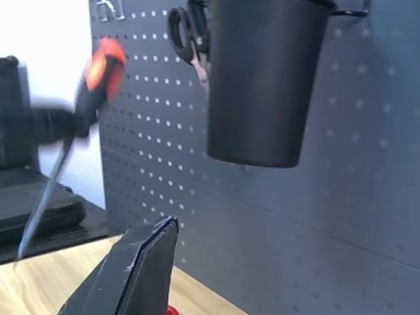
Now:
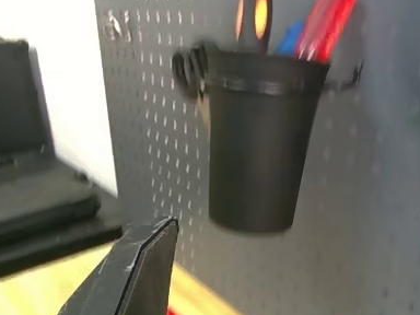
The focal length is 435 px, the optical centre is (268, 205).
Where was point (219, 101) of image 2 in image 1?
[220, 11]
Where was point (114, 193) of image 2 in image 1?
[101, 205]
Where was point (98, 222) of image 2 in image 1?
[83, 231]
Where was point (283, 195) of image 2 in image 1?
[290, 119]
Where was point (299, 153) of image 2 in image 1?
[307, 73]
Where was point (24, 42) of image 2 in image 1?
[14, 58]
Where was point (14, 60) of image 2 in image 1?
[2, 77]
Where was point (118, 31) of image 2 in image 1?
[111, 14]
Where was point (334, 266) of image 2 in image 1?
[341, 227]
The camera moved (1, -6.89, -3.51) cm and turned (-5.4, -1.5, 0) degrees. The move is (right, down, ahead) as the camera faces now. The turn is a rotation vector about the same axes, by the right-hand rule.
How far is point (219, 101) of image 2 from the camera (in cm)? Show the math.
Same point in image 1: (220, 11)
Lens distortion: small
With the camera's turn undone = (220, 11) rotated by (5.4, 1.5, 0) degrees = (229, -40)
Shift in y = -40 - 101 = -141 px
Pixels from centre = -40 - 205 = -245 px
Depth = (focal length · move down - pixels from centre · move ahead) / shift = (435 · (-6.89) - (-245) · (-3.51)) / (-141) = (-2997.15 - 859.95) / (-141) = -3857.1 / (-141) = 27.4 cm
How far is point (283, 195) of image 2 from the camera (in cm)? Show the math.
Same point in image 1: (290, 119)
Lens distortion: small
With the camera's turn undone = (290, 119) rotated by (5.4, 1.5, 0) degrees = (302, 75)
Shift in y = 75 - 195 = -120 px
Pixels from centre = 75 - 205 = -130 px
Depth = (focal length · move down - pixels from centre · move ahead) / shift = (435 · (-6.89) - (-130) · (-3.51)) / (-120) = (-2997.15 - 456.3) / (-120) = -3453.45 / (-120) = 28.8 cm
